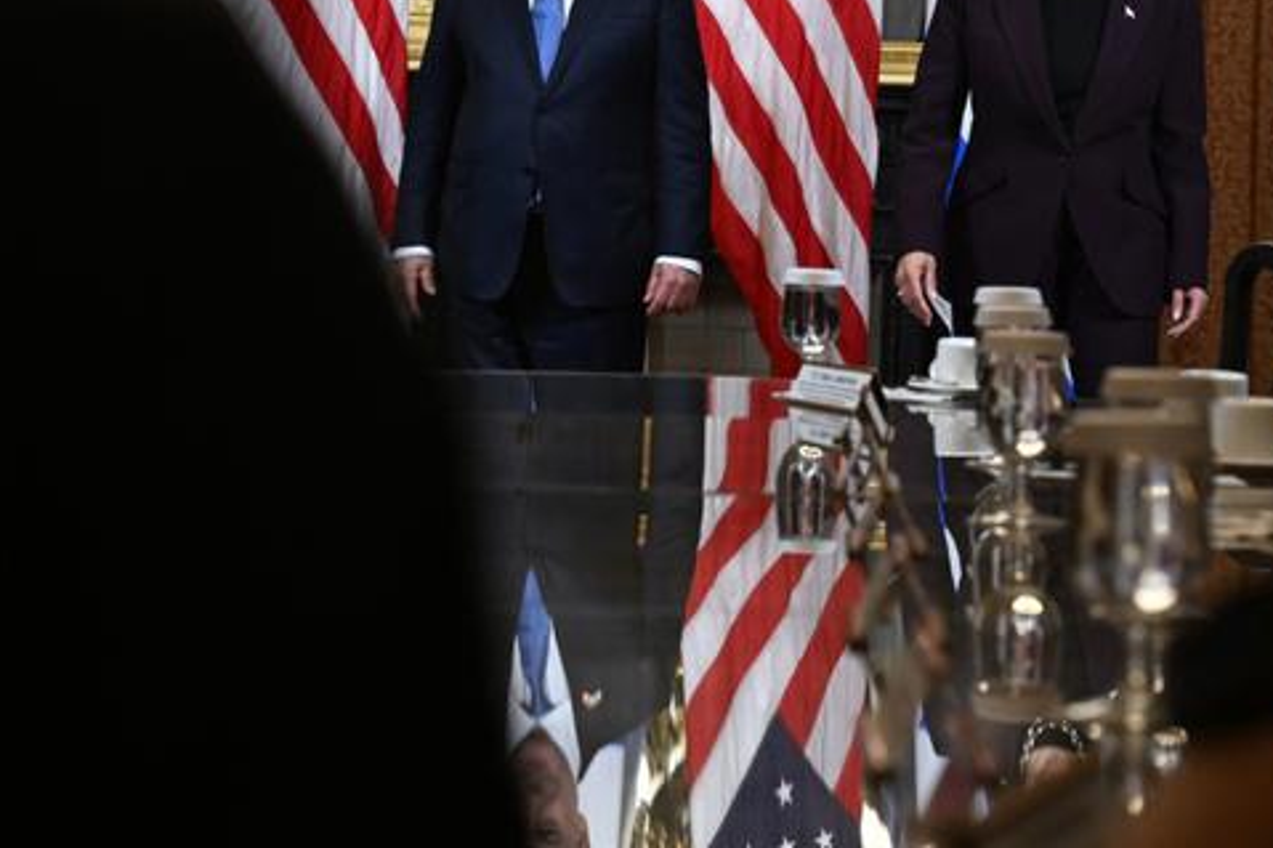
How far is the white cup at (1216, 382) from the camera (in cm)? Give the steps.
Edge pixels: (1181, 376), (1249, 379)
Actual span ≈ 9.2 cm
Span in the image = √((1249 − 1181)² + (379 − 376)²) = 68 px
Focal length ≈ 2800 px
Distance from the camera = focal length × actual span ÷ span in the image = 2800 × 9.2 ÷ 68 = 378.8 cm
